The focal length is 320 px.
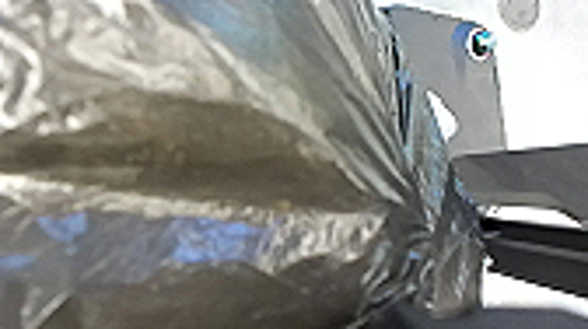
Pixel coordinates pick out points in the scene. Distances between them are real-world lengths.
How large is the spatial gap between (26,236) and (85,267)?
1.6 centimetres

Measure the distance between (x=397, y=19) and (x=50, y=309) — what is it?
0.563m

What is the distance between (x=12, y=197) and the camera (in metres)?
0.080

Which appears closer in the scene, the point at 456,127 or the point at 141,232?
the point at 141,232

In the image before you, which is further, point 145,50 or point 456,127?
point 456,127

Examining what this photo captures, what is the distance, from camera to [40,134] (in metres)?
0.083

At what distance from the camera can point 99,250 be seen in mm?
83

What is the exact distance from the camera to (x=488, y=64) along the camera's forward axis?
555mm

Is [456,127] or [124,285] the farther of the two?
[456,127]

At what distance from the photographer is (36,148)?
82 mm

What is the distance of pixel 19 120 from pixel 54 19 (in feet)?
0.091

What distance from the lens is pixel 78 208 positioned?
0.085 metres

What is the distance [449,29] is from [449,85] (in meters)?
0.098

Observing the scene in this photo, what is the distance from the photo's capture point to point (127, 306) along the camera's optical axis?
0.086 meters

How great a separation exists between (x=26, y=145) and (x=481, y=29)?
653 millimetres

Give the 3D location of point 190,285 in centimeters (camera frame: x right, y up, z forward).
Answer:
(-3.0, -3.5, 9.2)

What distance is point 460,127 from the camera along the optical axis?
536 millimetres

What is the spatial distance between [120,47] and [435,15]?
1.880ft

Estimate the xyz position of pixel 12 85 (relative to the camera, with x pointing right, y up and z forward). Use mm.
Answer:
(-71, 20, 80)

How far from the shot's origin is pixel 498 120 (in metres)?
0.561

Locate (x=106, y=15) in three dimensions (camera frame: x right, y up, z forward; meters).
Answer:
(-0.050, 0.040, 0.086)
